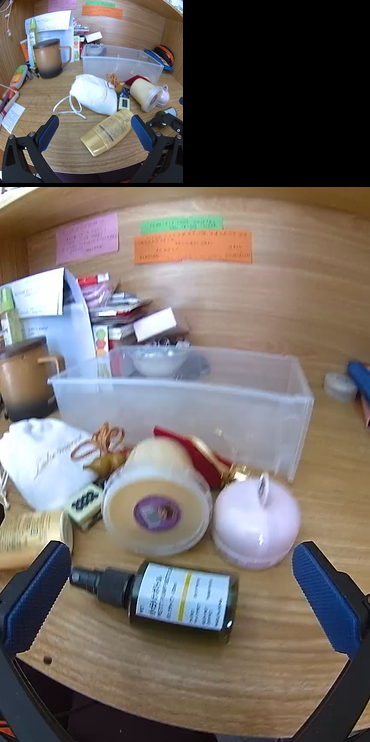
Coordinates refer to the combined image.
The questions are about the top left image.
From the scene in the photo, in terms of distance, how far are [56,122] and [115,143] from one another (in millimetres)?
92

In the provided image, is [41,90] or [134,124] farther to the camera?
[41,90]

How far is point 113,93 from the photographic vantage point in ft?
0.596

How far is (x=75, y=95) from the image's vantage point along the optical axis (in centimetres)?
15.8

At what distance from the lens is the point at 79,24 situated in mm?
332

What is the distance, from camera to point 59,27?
21.1 centimetres

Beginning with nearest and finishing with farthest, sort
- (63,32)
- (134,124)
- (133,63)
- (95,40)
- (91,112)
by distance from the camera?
(134,124) < (91,112) < (133,63) < (63,32) < (95,40)

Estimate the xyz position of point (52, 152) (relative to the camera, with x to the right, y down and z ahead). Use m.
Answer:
(-0.070, 0.106, 0.111)

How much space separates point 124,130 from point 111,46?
1.031 ft

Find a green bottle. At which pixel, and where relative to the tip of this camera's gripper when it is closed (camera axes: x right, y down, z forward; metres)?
(33, 32), offset (-0.217, -0.245, 0.073)

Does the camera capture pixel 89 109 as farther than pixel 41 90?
No

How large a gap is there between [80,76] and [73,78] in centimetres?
9.3

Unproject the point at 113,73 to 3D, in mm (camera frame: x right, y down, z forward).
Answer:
(60, -50, 228)

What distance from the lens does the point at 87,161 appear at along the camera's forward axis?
10.5 cm

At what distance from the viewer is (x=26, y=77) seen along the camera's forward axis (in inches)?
9.53

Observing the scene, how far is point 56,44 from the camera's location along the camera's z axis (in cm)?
20.4

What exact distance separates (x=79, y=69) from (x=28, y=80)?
0.194 m

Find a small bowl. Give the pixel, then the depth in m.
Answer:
[95, 50], 0.331 m

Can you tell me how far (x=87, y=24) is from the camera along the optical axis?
0.338 m
